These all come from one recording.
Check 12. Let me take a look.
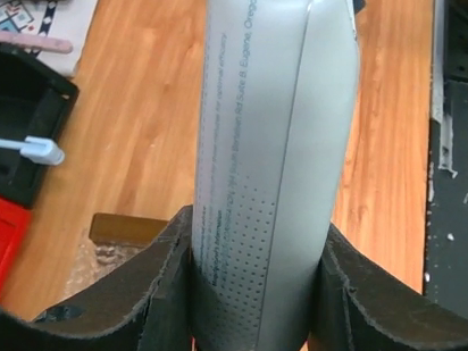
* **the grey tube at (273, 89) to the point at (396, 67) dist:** 461 mm
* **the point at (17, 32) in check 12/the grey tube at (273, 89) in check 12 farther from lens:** The point at (17, 32) in check 12
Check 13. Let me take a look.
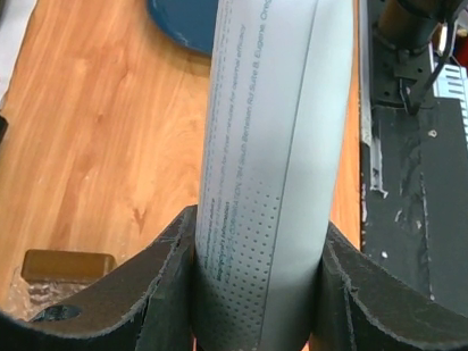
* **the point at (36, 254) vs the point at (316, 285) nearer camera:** The point at (316, 285)
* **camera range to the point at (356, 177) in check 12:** 451 mm
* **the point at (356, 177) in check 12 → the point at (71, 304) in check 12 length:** 397 mm
